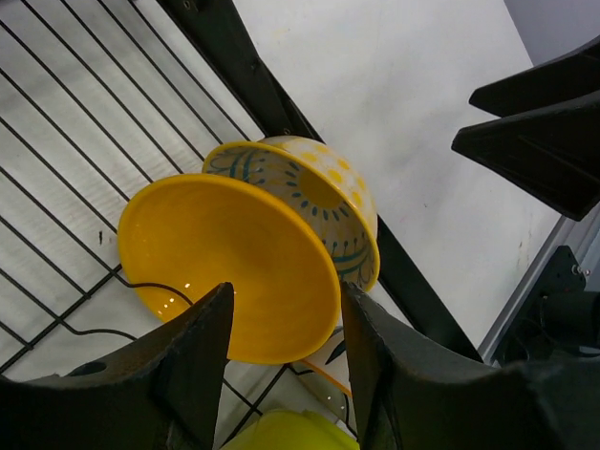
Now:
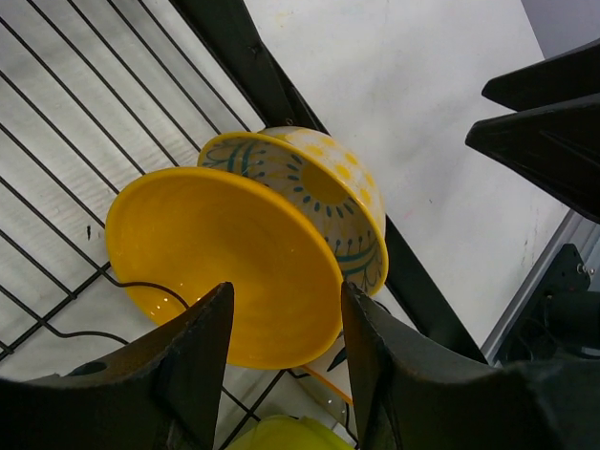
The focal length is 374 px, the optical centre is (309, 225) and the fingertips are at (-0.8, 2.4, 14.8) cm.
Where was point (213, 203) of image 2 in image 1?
[217, 207]
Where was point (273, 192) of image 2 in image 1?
[273, 197]
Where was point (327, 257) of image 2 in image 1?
[324, 258]
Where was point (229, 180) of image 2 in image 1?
[232, 185]
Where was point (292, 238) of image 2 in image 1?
[292, 240]
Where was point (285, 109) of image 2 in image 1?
[282, 119]
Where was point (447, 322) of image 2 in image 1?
[442, 320]
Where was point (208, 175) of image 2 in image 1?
[213, 181]
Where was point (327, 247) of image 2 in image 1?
[324, 249]
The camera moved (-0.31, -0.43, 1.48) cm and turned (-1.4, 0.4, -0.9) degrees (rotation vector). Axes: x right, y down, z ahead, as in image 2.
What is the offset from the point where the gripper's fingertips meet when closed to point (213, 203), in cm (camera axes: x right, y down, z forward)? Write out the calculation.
In image 1: (217, 207)
Lens distortion: small
Without the rotation = (217, 207) rotated by (1.4, -0.4, 0.9) degrees = (214, 196)
Disparity in y = 196 - 203 = -7 px, too small to triangulate
Depth by eye ≈ 17.8 cm
Right of the camera = (x - centre x) * depth / focal length = (213 - 309) * 17.8 / 374 = -4.6 cm
Down from the camera = (y - centre y) * depth / focal length = (203 - 225) * 17.8 / 374 = -1.0 cm
Offset = (right, down, depth) - fingertips = (-4.6, -1.0, 17.8) - (-0.8, 2.4, 14.8) = (-3.8, -3.4, 3.0) cm
If I closed now, would that point be between the fingertips? no
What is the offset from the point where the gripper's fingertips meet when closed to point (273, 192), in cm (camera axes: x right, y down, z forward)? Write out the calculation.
In image 1: (273, 197)
Lens distortion: small
Without the rotation = (273, 197) rotated by (1.4, -0.4, 0.9) degrees = (271, 187)
Disparity in y = 187 - 192 = -5 px, too small to triangulate
Depth by eye ≈ 14.9 cm
Right of the camera = (x - centre x) * depth / focal length = (273 - 309) * 14.9 / 374 = -1.4 cm
Down from the camera = (y - centre y) * depth / focal length = (192 - 225) * 14.9 / 374 = -1.3 cm
Offset = (right, down, depth) - fingertips = (-1.4, -1.3, 14.9) - (-0.8, 2.4, 14.8) = (-0.6, -3.7, 0.1) cm
If I closed now, would that point be between the fingertips? no
